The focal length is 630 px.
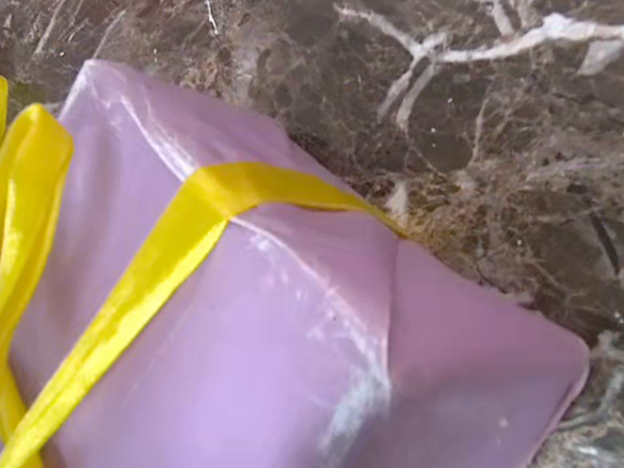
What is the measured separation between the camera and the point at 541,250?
0.167 m

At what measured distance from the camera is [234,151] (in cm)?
15.7

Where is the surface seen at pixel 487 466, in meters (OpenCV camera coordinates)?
(0.041, 0.049, 0.140)

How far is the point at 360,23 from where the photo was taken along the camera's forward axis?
224 mm

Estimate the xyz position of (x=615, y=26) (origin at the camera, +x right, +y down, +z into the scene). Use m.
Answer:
(0.084, -0.053, 0.161)

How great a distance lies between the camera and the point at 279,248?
12.6cm

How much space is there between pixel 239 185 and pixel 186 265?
0.019 meters

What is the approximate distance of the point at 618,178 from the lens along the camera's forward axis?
0.155m

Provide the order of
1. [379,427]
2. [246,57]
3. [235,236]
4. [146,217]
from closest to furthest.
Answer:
[379,427]
[235,236]
[146,217]
[246,57]

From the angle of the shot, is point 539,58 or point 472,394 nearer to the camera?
point 472,394

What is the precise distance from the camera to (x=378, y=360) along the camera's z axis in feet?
0.347

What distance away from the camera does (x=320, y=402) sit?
11.0 cm

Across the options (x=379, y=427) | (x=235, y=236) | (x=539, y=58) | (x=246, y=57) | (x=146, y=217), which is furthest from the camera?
(x=246, y=57)

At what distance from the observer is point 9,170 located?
16.1 centimetres

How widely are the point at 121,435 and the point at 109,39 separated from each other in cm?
23.3

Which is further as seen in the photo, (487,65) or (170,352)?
(487,65)

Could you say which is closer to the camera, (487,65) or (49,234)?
(49,234)

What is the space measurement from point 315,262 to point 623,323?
0.085m

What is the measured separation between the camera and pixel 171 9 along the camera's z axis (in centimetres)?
30.1

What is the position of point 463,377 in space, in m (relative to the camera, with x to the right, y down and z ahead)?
(0.028, 0.024, 0.113)

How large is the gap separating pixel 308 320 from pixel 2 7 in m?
0.374

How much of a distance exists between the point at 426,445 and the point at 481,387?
0.014 m
